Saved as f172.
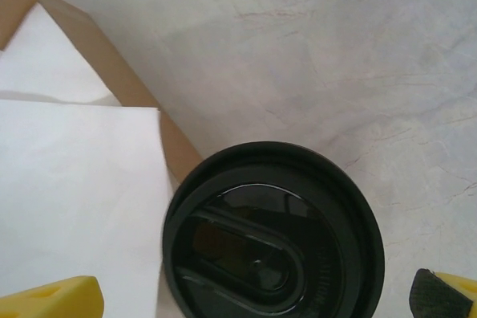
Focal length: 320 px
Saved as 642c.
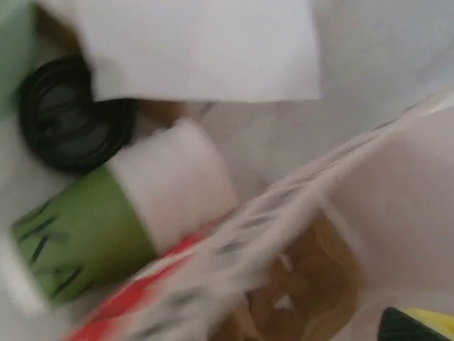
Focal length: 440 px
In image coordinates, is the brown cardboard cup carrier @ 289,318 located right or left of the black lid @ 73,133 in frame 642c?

Right

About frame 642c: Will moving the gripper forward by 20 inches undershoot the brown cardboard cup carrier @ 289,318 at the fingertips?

Nope

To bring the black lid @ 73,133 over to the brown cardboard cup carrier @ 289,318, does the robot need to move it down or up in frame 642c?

Down

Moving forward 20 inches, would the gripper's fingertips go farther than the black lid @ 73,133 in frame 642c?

Yep

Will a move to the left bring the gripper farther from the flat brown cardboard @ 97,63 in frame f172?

Nope

